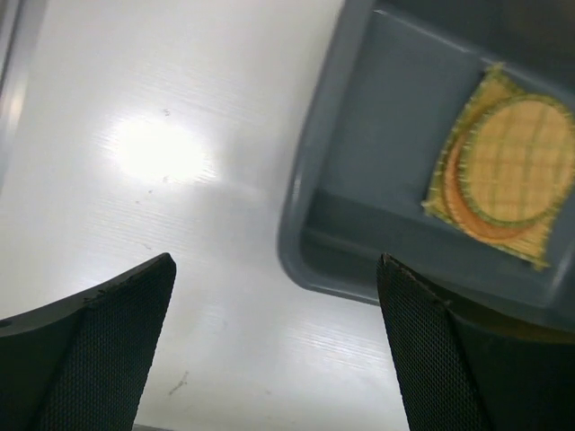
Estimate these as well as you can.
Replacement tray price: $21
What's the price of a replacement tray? $21
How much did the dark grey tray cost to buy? The photo can't tell me what the tray cost.
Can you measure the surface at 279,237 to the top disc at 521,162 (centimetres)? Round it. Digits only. 37
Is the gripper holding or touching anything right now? No, nothing that I can see.
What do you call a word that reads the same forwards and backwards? A word that reads the same in both directions is called a palindrome.
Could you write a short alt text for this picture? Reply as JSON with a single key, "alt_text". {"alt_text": "Two dark gripper fingers over a pale surface, near a grey tray holding round items on a yellow checked piece."}
